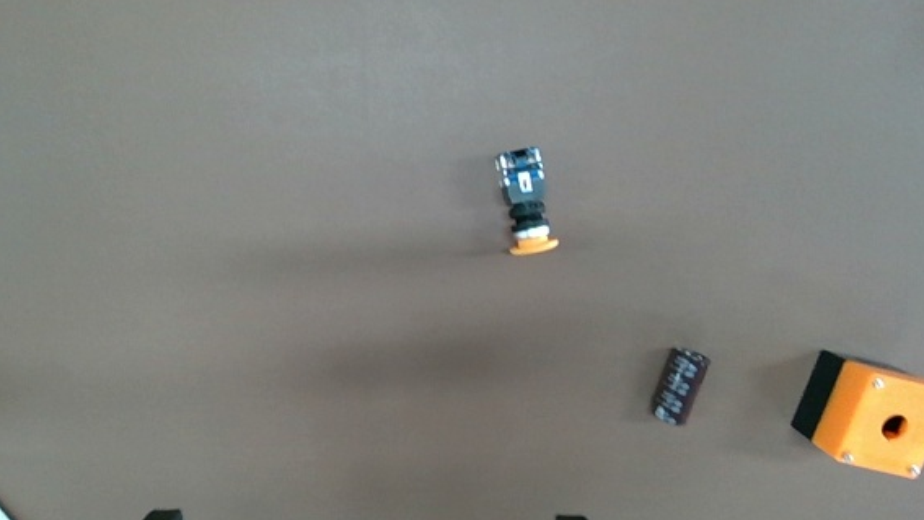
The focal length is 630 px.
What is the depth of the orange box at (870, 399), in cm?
50.9
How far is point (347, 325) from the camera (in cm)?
53.8
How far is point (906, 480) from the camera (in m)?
0.578
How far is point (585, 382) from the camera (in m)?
0.553
